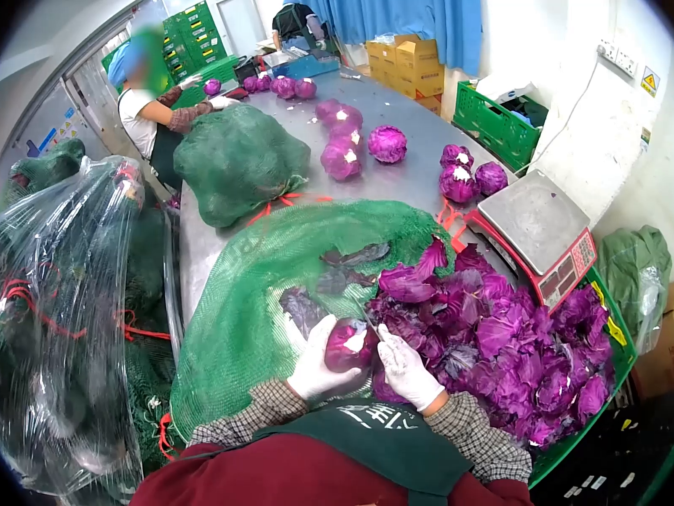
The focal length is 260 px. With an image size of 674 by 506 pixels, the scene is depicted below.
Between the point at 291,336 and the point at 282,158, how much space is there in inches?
19.80

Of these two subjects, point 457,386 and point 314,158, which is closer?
point 457,386

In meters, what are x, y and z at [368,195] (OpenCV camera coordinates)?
(0.090, -0.166, 0.736)

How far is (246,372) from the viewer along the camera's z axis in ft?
1.432

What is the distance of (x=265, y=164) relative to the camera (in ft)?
2.275

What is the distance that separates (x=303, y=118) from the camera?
1.078 m

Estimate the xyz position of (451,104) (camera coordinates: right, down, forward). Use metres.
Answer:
(1.000, -1.311, 1.844)

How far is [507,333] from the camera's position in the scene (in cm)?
41.6

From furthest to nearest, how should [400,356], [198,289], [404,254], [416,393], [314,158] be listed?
[314,158] > [198,289] > [404,254] > [400,356] > [416,393]

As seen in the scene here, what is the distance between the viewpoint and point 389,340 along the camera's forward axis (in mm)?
392

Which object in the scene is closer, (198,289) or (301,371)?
(301,371)

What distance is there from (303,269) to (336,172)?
1.039ft

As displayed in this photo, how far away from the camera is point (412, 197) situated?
28.31 inches

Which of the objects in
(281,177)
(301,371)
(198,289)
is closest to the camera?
(301,371)

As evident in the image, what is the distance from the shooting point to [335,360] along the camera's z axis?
402 millimetres

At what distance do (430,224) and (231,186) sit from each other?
534 mm

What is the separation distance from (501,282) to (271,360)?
51.1 cm

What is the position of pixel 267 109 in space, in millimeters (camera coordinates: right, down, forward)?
(-392, -801, 1246)

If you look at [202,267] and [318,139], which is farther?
[318,139]

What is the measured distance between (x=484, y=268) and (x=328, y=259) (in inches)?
14.47

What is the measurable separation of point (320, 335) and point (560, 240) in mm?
579

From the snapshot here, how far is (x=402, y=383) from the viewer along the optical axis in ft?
1.096

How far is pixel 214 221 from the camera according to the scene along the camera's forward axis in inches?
28.27
